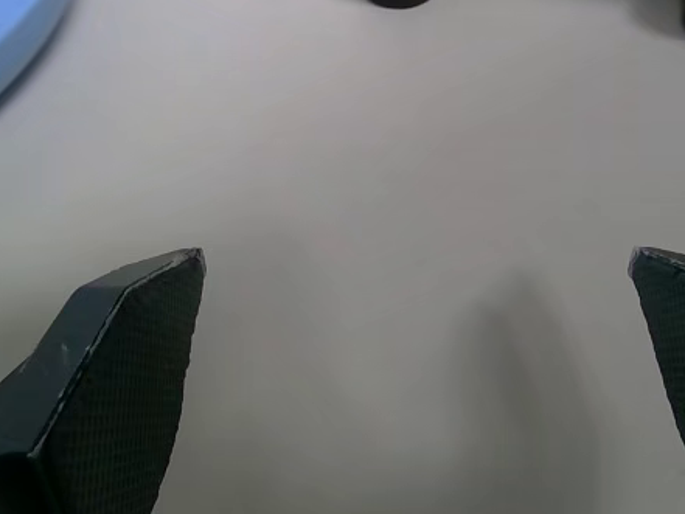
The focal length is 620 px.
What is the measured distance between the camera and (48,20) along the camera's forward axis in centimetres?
16.6

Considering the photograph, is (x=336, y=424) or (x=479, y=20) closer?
(x=336, y=424)

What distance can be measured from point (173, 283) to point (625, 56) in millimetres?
134

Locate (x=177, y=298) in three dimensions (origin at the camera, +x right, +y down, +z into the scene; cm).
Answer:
(-2.4, 0.6, 9.0)

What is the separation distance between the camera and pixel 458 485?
0.110 meters

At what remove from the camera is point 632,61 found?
0.513ft

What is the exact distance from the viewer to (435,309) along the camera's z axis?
126 millimetres

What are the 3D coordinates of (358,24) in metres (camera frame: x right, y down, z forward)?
(0.004, -0.067, 0.171)

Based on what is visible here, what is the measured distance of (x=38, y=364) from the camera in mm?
66

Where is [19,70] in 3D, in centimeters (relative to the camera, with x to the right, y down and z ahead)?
(-8.6, -5.0, 16.2)

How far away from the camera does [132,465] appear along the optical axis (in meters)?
0.074

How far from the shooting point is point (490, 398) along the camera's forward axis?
117mm

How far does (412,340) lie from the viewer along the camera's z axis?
12.4 centimetres

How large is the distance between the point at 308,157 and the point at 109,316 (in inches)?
3.37

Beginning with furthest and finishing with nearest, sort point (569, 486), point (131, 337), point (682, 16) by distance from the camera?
point (682, 16) > point (569, 486) > point (131, 337)

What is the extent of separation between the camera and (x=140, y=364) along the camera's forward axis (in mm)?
77

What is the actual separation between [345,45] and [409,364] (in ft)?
0.305

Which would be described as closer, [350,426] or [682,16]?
[350,426]

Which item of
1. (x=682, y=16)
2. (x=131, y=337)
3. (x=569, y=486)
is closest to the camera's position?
(x=131, y=337)

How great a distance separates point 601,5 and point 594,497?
133mm

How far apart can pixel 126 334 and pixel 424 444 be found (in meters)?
0.062

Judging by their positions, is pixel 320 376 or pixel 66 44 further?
pixel 66 44

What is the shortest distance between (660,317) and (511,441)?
0.119ft
